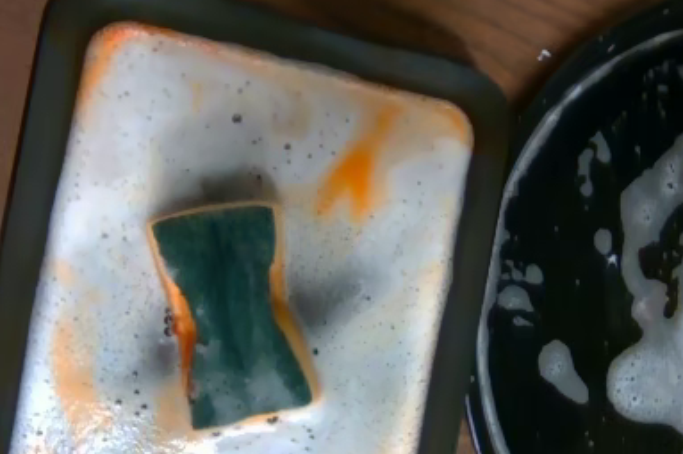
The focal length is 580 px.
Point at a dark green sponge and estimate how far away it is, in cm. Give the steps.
Location: (229, 317)
Edge pixels: (211, 206), (256, 415)
Apparent size = sqrt((256 - 211)^2 + (415 - 206)^2) = 214 px
Physical size: about 8.7 cm
Depth = focal length * physical size / apparent size = 580 * 8.7 / 214 = 23.6 cm
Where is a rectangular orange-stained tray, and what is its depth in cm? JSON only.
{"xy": [72, 202], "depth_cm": 24.3}
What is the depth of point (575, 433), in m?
0.299
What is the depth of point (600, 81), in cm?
29.6
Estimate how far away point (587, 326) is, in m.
0.299
